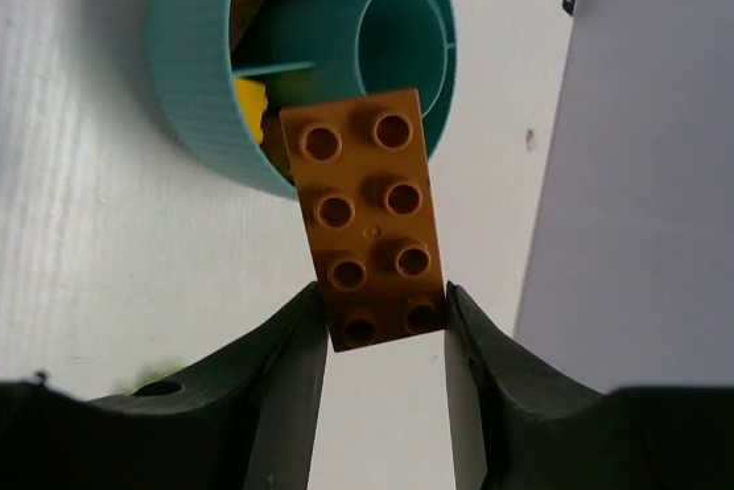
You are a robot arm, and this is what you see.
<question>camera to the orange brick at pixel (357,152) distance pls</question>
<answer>12.0 centimeters.</answer>
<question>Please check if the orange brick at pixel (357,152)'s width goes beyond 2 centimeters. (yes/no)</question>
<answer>Yes.</answer>
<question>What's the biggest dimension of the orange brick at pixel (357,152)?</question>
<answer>6.0 centimeters.</answer>
